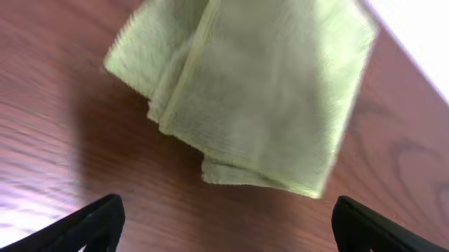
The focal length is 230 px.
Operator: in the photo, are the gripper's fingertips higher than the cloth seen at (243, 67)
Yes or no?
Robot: No.
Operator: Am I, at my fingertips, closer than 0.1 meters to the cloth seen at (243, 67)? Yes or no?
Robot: Yes.
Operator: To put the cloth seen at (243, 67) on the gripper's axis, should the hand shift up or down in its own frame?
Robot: Up.
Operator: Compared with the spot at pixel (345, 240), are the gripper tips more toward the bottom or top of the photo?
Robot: Top.
